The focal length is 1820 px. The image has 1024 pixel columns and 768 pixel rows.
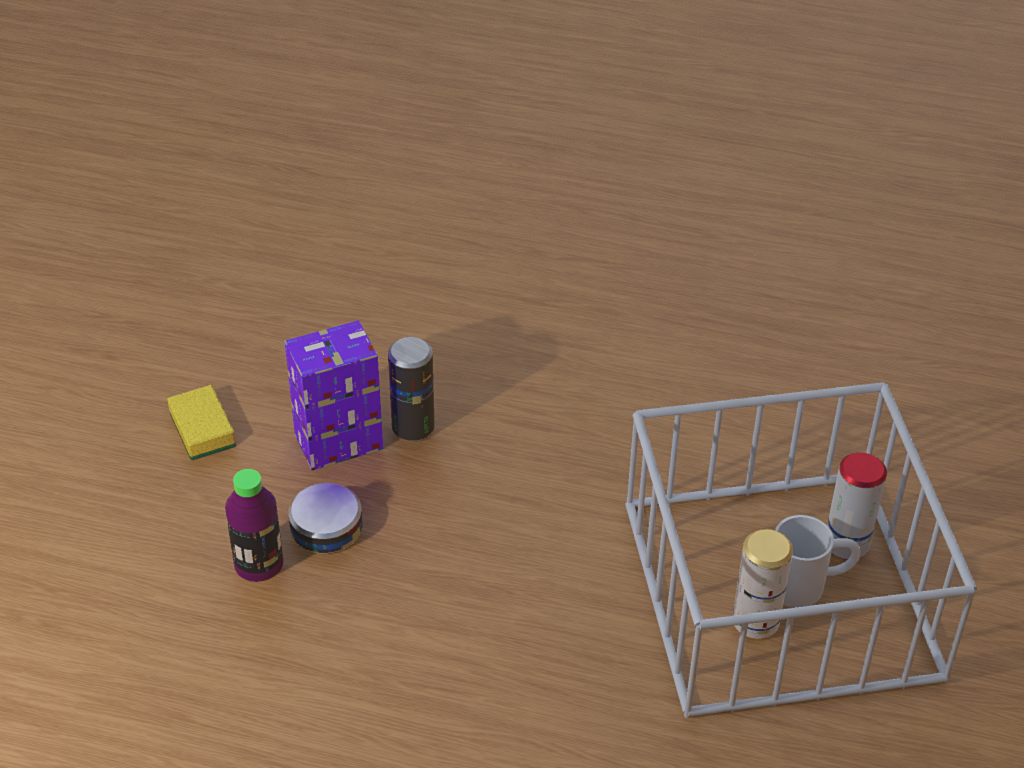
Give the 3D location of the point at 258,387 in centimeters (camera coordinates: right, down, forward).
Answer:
(-32.0, 0.4, 230.0)

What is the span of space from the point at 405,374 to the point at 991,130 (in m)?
1.060

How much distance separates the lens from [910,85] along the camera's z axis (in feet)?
9.085

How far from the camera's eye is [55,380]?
7.564 ft

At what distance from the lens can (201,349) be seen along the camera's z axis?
2.348 m

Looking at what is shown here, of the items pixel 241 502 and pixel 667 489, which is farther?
pixel 667 489

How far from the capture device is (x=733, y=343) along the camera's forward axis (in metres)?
2.366

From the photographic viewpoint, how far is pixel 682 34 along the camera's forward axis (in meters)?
2.858

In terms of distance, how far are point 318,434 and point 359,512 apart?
0.115 meters

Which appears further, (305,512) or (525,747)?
(305,512)

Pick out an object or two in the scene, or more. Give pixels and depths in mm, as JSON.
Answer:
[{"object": "sponge", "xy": [201, 422], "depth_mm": 2216}, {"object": "box", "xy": [335, 394], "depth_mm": 2128}]

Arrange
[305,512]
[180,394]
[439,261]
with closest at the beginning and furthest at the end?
1. [305,512]
2. [180,394]
3. [439,261]

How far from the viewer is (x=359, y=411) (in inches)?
85.20

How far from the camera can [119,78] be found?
9.059 ft

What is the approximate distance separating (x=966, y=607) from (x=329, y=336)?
0.783 m

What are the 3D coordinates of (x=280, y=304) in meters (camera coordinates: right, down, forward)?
(-0.307, -0.105, 2.409)

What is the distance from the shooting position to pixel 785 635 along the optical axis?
74.00 inches

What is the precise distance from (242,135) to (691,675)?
117.0cm
